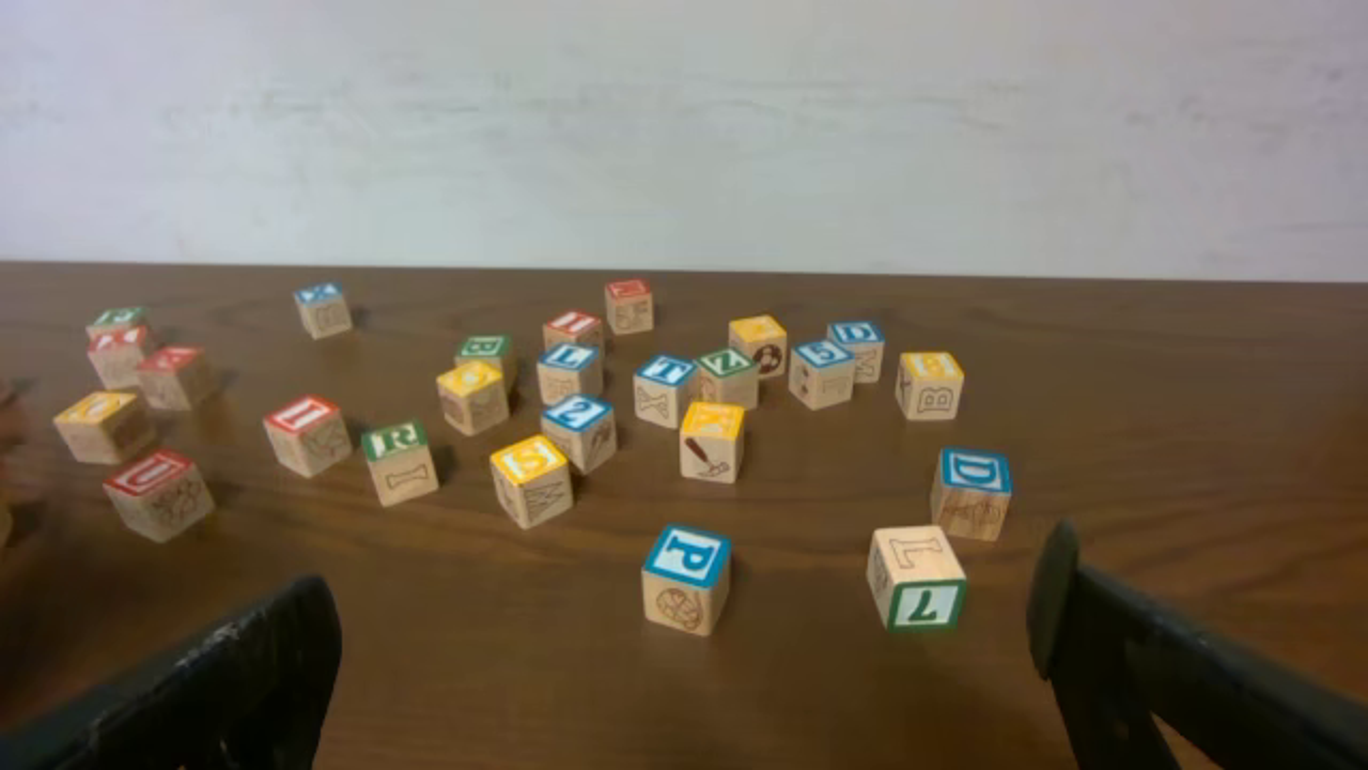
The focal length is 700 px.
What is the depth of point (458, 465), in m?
0.396
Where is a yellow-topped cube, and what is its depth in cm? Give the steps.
Pixel: (714, 420)
Opposite edges: (709, 479), (713, 404)
Size in the image = sqrt((713 - 709)**2 + (479 - 404)**2) = 75 px
True size ~ 4.0 cm
Depth = focal length * true size / size in the image = 700 * 4.0 / 75 = 37.3 cm
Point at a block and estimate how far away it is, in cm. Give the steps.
Pixel: (687, 574)
Opposite edges: (673, 628), (697, 531)
Size in the image = sqrt((697 - 673)**2 + (628 - 531)**2) = 100 px
True size ~ 4.2 cm
Depth = focal length * true size / size in the image = 700 * 4.2 / 100 = 29.4 cm
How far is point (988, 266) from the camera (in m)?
0.596
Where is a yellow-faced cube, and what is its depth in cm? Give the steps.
Pixel: (529, 463)
Opposite edges: (519, 444), (547, 518)
Size in the image = sqrt((547 - 519)**2 + (518 - 444)**2) = 79 px
True size ~ 4.0 cm
Depth = focal length * true size / size in the image = 700 * 4.0 / 79 = 35.4 cm
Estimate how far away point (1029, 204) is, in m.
0.566
